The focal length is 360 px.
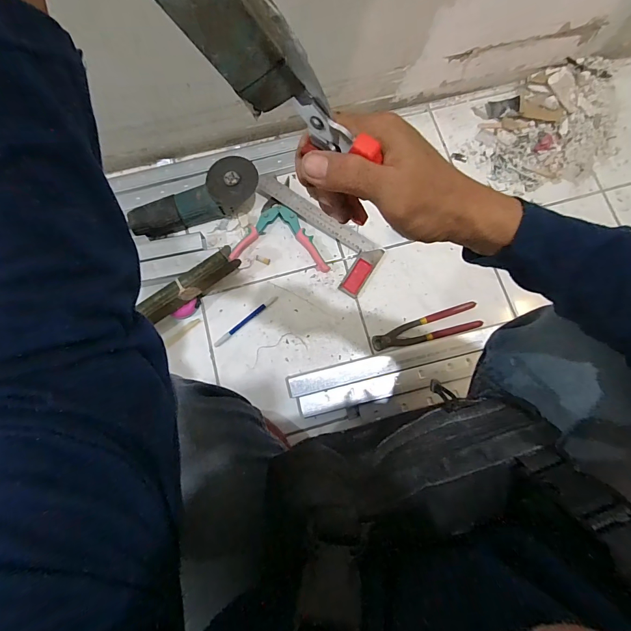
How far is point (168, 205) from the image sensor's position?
0.716 meters

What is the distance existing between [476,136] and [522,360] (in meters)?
0.671

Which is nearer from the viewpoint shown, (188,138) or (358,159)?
(358,159)

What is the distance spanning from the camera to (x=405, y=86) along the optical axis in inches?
29.65

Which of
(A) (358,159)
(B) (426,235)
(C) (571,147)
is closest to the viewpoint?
(A) (358,159)

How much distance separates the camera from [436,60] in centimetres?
71.0

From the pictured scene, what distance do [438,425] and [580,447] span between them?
0.132 meters

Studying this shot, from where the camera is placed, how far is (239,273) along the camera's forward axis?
0.746 metres

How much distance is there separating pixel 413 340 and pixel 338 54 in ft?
1.802

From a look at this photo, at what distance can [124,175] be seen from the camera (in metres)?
0.757

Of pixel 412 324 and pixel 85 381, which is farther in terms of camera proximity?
pixel 412 324

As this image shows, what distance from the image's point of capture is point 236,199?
0.721 metres

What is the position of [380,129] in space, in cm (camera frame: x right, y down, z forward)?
(4.0, -11.6, 21.5)

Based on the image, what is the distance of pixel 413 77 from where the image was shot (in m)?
0.736

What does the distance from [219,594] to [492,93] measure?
1.050 metres

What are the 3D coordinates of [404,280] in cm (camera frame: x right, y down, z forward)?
(18.4, -7.6, 73.9)

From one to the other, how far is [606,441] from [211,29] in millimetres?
405

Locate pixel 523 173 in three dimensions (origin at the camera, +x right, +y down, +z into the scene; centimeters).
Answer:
(47.0, -32.3, 78.5)

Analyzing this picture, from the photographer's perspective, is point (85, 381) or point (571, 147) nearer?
point (85, 381)

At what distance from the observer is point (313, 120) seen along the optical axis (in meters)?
0.202

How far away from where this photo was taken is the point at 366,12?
0.564 metres

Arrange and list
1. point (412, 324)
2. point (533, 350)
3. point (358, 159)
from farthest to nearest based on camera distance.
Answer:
point (412, 324), point (533, 350), point (358, 159)

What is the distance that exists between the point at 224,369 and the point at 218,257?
21.5 centimetres
